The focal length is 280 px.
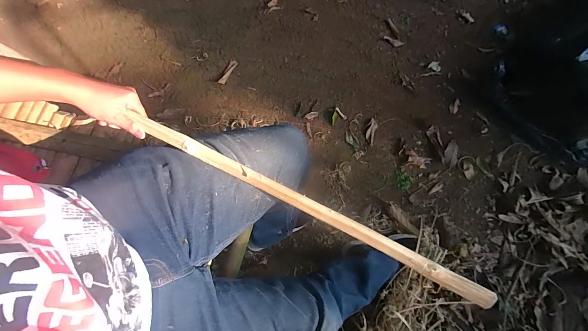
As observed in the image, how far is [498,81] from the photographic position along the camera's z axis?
45.02 inches

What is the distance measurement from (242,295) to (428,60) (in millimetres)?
1197

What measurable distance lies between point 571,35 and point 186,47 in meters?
1.471

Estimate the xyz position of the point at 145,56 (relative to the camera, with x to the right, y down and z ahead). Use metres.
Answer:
(-0.621, -0.458, 1.148)

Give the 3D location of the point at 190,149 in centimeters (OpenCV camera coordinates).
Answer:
(-17.0, -2.7, 45.7)

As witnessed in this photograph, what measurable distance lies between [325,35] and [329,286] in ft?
3.326

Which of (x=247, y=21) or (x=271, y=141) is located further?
(x=247, y=21)

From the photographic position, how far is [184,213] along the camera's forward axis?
0.432 metres

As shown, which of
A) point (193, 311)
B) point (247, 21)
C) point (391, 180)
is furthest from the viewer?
point (247, 21)

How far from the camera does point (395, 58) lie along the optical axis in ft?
4.009

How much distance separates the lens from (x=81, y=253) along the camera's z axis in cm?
30.1

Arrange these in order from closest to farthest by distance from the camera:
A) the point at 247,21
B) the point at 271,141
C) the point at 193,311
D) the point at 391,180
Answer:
1. the point at 193,311
2. the point at 271,141
3. the point at 391,180
4. the point at 247,21

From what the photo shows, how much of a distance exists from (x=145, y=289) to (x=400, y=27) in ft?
4.413

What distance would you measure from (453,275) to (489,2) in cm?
140.6

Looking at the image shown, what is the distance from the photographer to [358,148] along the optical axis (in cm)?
110.6

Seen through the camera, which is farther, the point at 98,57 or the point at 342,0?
the point at 342,0

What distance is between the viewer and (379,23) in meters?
1.246

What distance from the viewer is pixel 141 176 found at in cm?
42.4

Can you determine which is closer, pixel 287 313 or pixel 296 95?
pixel 287 313

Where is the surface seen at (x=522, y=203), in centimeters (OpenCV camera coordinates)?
(80.8, 13.2, 105.5)

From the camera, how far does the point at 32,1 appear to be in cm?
116.8

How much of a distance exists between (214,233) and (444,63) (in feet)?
3.988

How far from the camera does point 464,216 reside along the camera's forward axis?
1066mm
